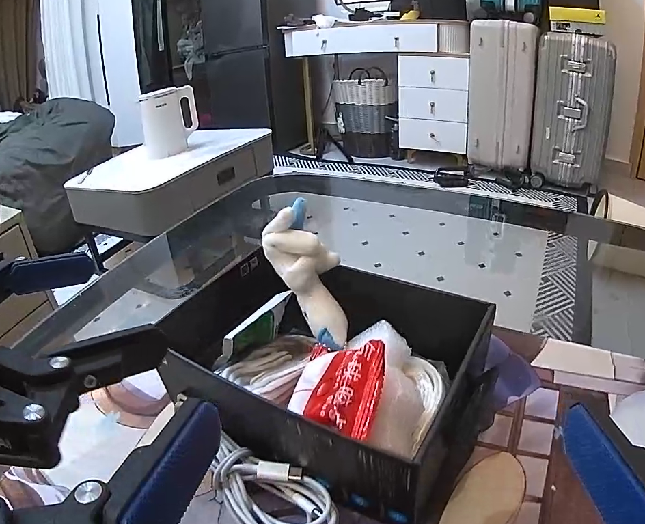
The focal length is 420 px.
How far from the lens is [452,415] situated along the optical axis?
182 mm

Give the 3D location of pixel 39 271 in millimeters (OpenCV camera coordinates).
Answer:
(-166, 2, 203)

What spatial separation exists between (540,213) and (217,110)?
93.55 inches

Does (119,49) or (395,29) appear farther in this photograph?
(119,49)

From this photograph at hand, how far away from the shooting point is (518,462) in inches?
8.25

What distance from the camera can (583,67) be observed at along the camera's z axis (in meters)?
1.361

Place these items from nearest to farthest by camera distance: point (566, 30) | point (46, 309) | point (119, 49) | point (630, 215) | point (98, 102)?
1. point (46, 309)
2. point (630, 215)
3. point (566, 30)
4. point (119, 49)
5. point (98, 102)

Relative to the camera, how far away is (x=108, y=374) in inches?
5.41

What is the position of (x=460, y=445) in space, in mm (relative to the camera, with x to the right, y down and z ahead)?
(80, 111, 225)

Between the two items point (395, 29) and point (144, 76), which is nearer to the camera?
point (395, 29)

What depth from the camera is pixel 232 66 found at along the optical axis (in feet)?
7.458

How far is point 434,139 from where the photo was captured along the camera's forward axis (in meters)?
1.945

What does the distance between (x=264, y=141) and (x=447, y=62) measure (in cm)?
97.1

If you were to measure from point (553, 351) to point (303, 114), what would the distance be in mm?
2387

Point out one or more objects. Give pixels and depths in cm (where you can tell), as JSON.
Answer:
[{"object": "plush toy", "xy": [305, 269], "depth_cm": 26.1}, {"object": "white cable", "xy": [269, 503]}, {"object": "black box", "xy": [331, 449], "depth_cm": 17.4}]

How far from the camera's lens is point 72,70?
285.4 centimetres

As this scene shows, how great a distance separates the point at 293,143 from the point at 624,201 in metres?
1.892

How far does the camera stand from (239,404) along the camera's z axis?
0.657ft
